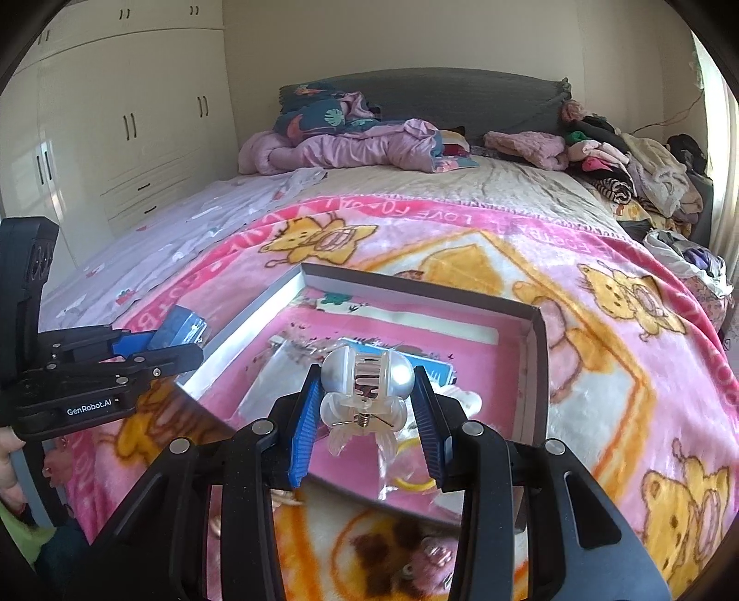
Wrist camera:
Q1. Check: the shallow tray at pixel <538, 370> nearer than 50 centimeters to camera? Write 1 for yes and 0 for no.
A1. 1

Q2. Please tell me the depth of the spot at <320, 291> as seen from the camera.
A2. 37.8 centimeters

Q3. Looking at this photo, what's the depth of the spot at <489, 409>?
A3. 21.7 centimeters

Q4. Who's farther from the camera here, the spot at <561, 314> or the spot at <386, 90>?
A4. The spot at <386, 90>

